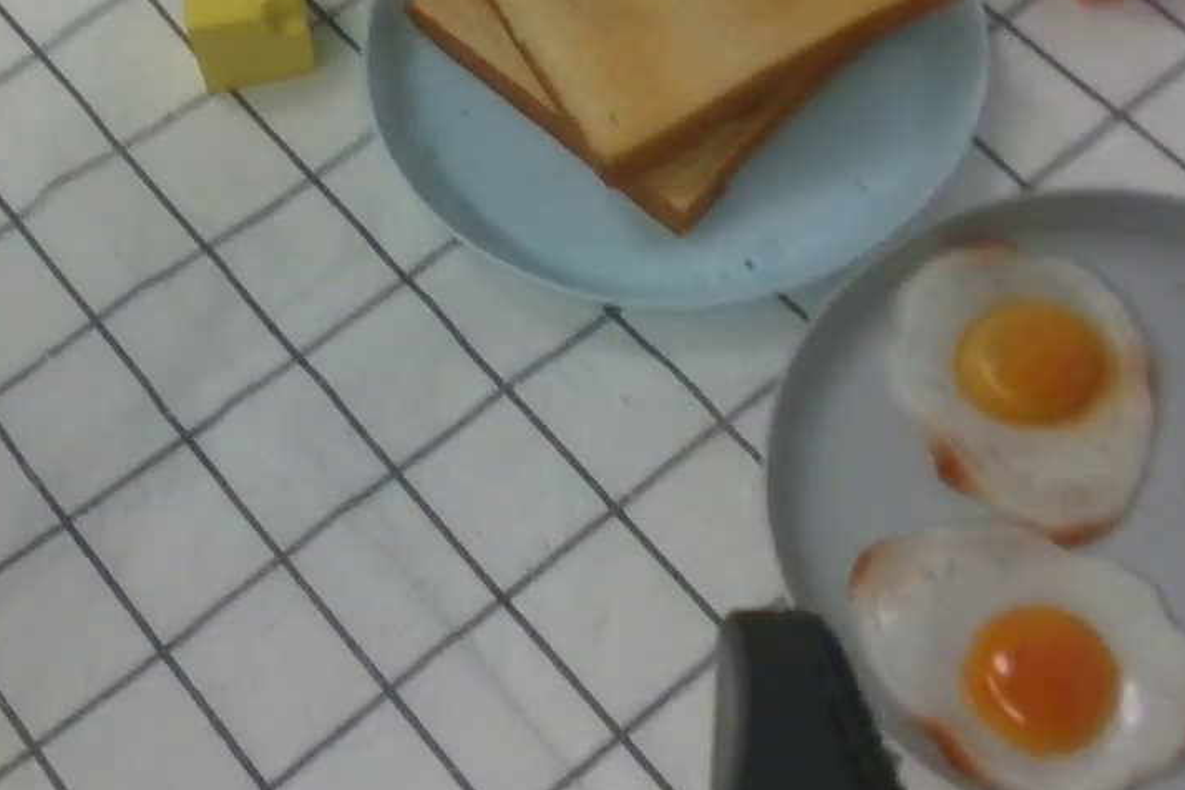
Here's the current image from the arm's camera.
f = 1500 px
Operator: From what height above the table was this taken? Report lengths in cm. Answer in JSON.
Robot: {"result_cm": 39.6}
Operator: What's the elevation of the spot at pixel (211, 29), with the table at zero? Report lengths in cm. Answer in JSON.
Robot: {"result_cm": 3.1}
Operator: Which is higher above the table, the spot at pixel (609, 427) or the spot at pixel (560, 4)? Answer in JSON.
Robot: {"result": "spot at pixel (560, 4)"}
